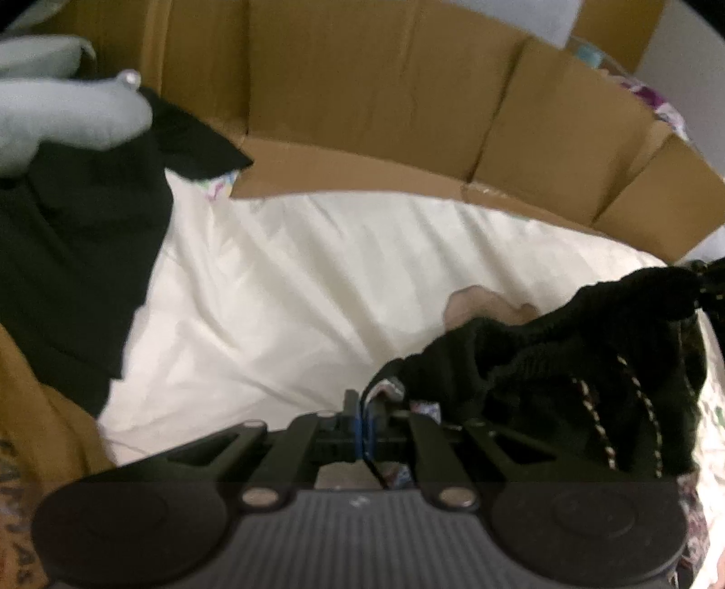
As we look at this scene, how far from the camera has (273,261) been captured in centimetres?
24.1

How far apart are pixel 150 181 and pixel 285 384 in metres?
0.157

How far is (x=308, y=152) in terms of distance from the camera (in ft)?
1.232

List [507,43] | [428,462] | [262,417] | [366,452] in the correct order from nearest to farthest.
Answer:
[428,462]
[366,452]
[262,417]
[507,43]

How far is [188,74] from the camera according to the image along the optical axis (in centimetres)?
28.9

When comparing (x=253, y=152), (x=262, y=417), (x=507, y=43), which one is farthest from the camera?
(x=253, y=152)

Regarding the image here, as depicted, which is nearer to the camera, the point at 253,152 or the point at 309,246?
the point at 309,246

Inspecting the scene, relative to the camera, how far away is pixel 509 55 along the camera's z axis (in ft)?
0.856

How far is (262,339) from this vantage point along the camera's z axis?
0.691ft

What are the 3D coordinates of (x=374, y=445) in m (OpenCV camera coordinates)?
(0.003, 0.040, 0.097)

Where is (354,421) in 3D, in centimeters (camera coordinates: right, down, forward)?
(-0.4, 3.5, 10.5)

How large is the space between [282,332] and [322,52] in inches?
12.08

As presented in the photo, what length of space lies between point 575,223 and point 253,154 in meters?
0.443

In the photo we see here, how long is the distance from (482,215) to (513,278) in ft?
0.267

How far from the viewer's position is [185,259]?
202 millimetres

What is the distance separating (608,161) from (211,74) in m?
0.521

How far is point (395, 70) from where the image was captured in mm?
299

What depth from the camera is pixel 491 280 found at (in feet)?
0.925

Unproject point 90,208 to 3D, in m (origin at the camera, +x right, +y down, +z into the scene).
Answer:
(-0.165, -0.063, 0.144)

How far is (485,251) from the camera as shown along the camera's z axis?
0.984 feet

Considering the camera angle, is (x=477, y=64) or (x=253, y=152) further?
(x=253, y=152)

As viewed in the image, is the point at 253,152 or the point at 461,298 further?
the point at 253,152

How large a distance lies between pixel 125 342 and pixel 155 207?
0.283 ft
